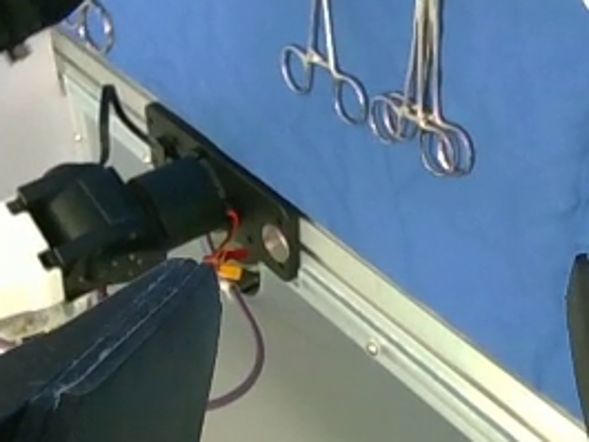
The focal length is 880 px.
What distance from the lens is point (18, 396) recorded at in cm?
8.9

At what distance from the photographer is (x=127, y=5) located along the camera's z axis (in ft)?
2.31

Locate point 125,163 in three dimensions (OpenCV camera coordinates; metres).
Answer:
(-0.158, -0.056, 0.851)

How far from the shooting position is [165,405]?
0.405ft

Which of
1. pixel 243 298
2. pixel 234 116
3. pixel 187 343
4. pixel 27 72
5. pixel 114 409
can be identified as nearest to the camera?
pixel 114 409

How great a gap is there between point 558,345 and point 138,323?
36.3 centimetres

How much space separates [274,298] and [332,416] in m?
0.10

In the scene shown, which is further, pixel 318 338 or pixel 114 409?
pixel 318 338

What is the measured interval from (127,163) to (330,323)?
302mm

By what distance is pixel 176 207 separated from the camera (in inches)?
25.63

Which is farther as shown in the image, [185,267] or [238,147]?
[238,147]

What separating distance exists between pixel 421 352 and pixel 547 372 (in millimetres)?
114

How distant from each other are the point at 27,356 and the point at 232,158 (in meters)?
0.56

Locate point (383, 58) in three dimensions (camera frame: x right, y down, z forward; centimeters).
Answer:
(4.8, -8.7, 46.5)

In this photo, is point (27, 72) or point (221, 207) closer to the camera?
point (221, 207)

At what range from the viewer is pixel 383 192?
1.688ft

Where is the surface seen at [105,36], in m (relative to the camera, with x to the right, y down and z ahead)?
(-0.161, -0.160, 0.766)

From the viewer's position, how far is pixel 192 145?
2.262ft

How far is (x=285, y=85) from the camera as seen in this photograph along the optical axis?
55.8 cm

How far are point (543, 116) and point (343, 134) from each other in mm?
163

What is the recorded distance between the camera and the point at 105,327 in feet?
0.36

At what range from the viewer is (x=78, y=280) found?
61.2cm

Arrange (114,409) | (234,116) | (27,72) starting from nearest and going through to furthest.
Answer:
(114,409) → (234,116) → (27,72)
